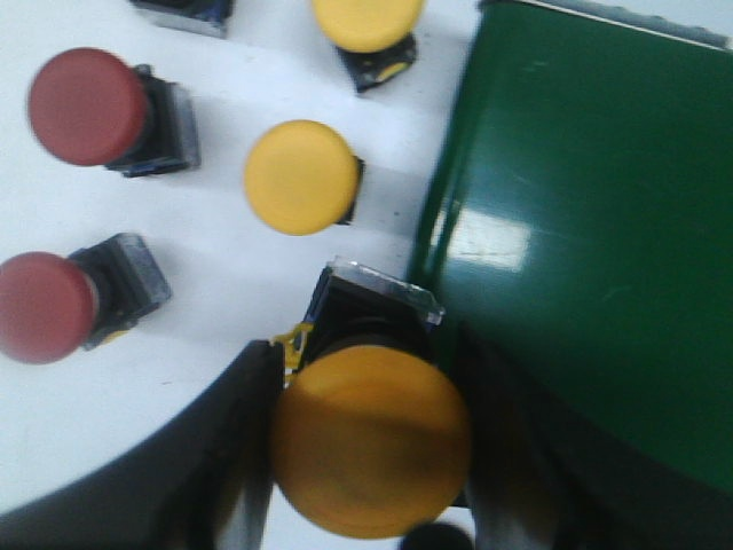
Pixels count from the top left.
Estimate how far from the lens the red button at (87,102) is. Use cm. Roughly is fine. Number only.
18
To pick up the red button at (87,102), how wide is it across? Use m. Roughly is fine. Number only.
0.04
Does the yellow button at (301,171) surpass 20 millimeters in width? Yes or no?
Yes
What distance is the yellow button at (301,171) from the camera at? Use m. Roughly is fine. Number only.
0.19
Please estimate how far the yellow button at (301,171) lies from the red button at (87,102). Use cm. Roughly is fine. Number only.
7
